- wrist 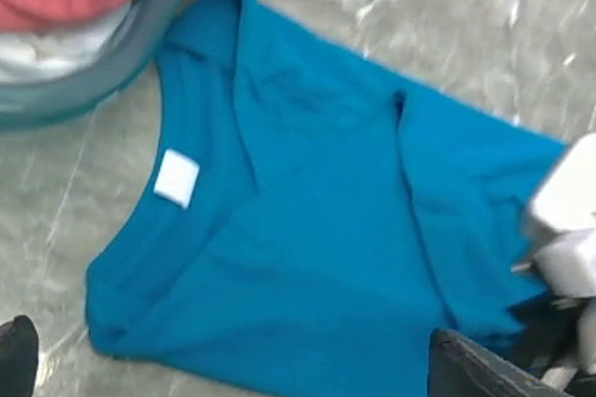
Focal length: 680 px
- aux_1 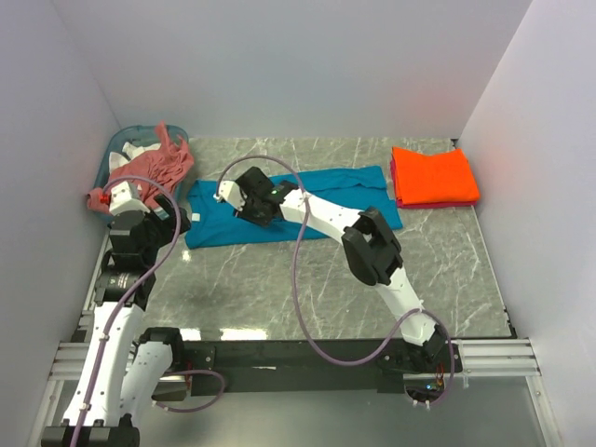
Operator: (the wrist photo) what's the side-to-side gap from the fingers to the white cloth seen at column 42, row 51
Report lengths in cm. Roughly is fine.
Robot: left 11
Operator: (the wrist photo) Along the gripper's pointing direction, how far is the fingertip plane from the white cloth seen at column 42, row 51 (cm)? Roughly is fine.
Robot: 22
